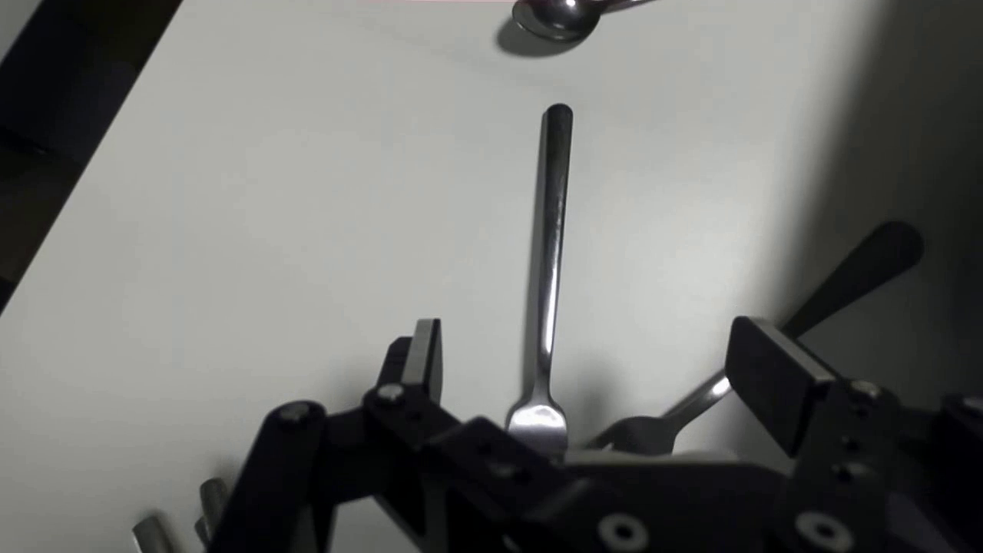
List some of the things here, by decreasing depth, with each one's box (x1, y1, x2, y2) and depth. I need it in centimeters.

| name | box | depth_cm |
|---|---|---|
| metal utensil handle | [533, 104, 573, 396] | 23.9 |
| metal utensil handle | [663, 221, 924, 428] | 22.6 |
| silver metal fork | [507, 104, 572, 454] | 21.7 |
| metal utensil handle | [199, 478, 229, 541] | 21.3 |

